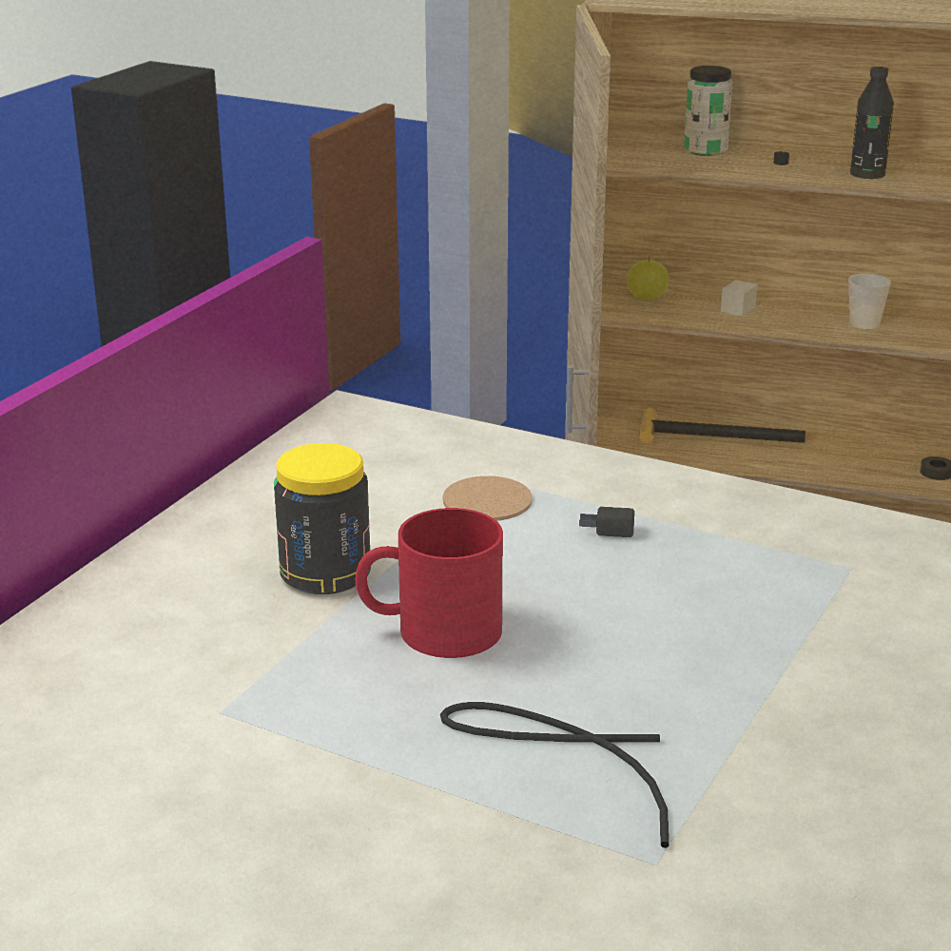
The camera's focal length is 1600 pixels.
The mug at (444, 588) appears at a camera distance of 4.3 ft.
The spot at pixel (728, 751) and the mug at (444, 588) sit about 0.9 ft from each other.
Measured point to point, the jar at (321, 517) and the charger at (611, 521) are 0.9 ft apart.
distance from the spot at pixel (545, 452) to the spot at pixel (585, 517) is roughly 0.6 ft
